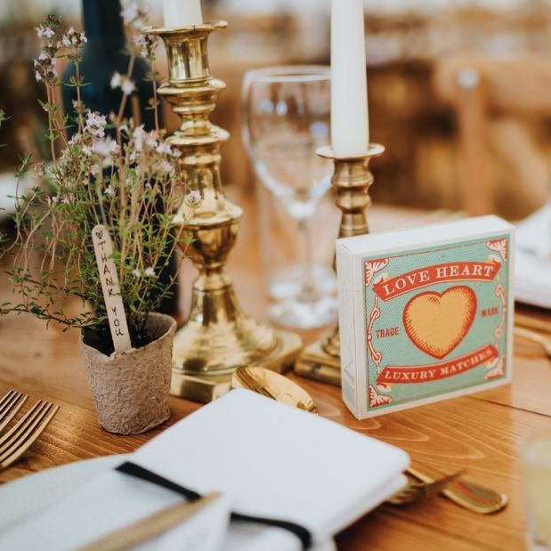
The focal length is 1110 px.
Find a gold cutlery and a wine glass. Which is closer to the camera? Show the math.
Gold cutlery: pixel (304, 402), depth ~ 67.2 cm
Wine glass: pixel (292, 179), depth ~ 80.2 cm
Comparison: 67.2 < 80.2
Closer to the camera: gold cutlery
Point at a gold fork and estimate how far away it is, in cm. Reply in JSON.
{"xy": [421, 490], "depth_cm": 58.1}
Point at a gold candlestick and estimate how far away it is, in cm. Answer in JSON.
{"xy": [210, 235], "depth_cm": 72.1}
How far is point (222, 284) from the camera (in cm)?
74.0
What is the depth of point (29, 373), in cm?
76.3
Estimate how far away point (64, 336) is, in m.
0.826
